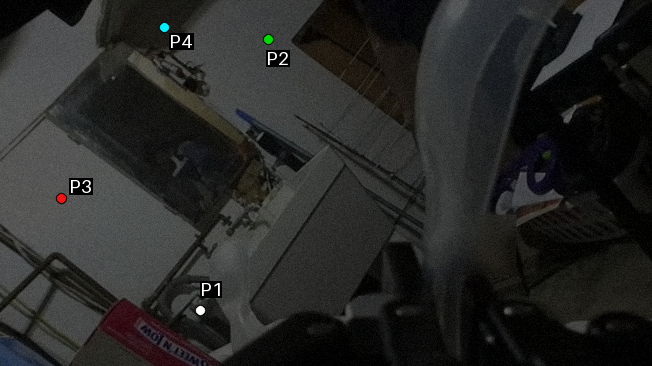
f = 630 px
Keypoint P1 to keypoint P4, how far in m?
Roughly 1.09 meters.

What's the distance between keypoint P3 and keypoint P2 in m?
Roughly 1.00 meters.

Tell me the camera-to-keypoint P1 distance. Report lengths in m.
Roughly 2.02 meters.

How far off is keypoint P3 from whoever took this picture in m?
Roughly 2.08 meters.

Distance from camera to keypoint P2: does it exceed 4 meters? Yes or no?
No.

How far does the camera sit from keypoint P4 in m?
Roughly 2.39 meters.

